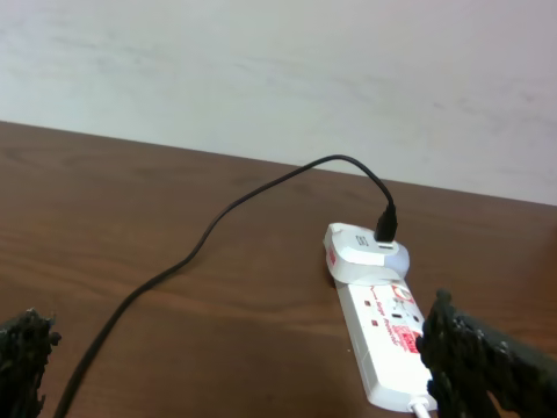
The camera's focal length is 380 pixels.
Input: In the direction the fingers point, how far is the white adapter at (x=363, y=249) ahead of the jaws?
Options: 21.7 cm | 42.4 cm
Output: 21.7 cm
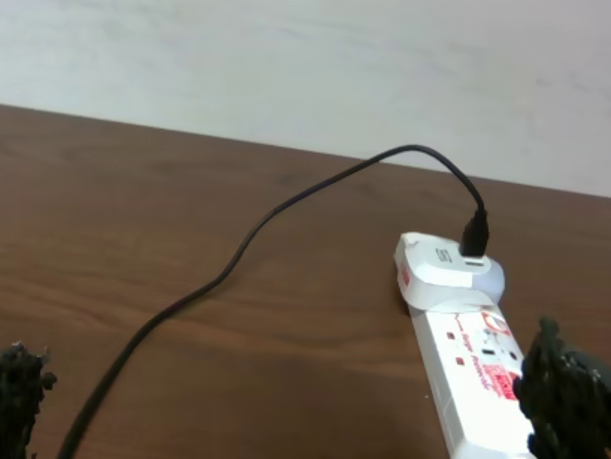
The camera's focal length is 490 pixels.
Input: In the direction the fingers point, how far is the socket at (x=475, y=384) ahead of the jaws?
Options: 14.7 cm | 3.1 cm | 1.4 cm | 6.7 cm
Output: 14.7 cm
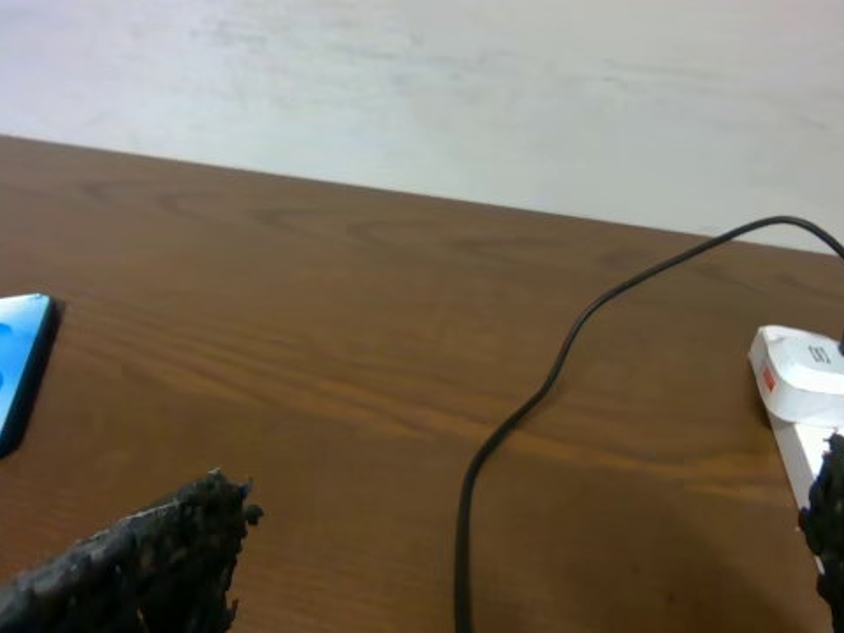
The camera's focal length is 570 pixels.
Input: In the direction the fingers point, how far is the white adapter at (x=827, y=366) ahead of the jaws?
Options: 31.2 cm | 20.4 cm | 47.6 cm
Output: 20.4 cm
